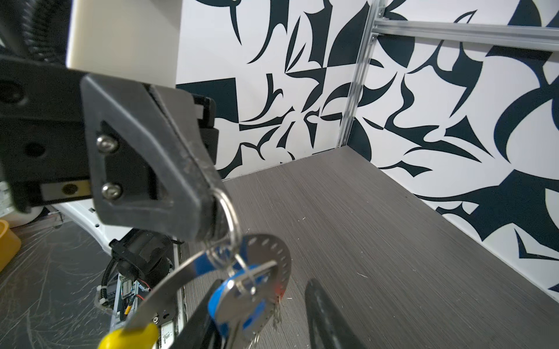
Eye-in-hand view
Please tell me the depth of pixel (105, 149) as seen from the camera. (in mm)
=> 85 millimeters
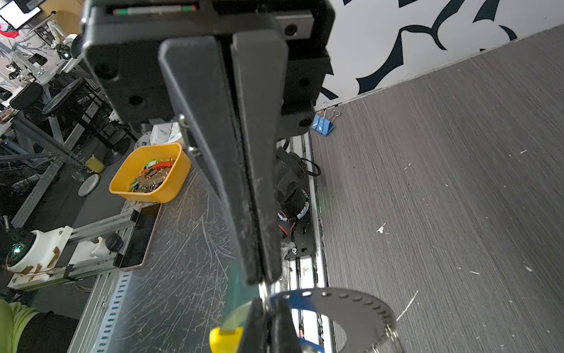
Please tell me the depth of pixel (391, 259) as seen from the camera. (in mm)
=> 426 millimeters
